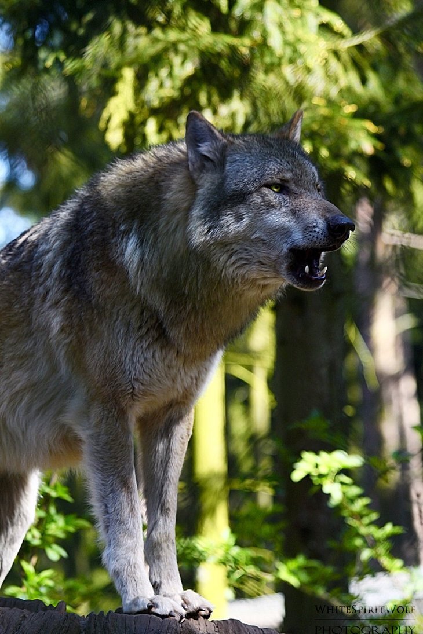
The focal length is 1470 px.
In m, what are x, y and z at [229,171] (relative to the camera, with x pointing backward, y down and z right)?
(-8.16, -0.81, 0.10)

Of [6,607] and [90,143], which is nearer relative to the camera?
[6,607]

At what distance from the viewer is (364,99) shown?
13.2 m

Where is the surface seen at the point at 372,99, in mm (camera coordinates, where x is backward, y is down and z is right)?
(-13187, -1957, 1445)

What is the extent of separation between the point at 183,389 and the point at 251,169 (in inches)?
50.7

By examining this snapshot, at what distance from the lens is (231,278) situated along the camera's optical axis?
8.12 metres

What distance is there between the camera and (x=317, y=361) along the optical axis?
1411cm

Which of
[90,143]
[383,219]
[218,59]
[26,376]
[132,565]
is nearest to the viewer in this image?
[132,565]

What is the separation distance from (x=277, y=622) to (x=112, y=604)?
415 centimetres

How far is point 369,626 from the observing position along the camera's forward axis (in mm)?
11406

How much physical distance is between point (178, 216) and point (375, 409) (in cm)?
2943

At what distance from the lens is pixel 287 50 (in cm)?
1145

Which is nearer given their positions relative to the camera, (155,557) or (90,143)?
(155,557)

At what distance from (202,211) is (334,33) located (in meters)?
5.55

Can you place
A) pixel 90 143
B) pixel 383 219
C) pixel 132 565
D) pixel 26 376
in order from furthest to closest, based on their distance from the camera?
pixel 383 219
pixel 90 143
pixel 26 376
pixel 132 565

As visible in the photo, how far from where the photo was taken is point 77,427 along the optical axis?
8.06 metres

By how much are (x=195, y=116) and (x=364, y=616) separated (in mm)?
6335

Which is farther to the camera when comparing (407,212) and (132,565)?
(407,212)

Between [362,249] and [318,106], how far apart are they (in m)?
18.5

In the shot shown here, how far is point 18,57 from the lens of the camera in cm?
1263

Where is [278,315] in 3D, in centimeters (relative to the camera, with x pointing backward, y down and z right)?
(-1460, -1, 67)

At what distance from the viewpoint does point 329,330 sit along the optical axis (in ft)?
47.1

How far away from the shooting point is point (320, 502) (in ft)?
45.4
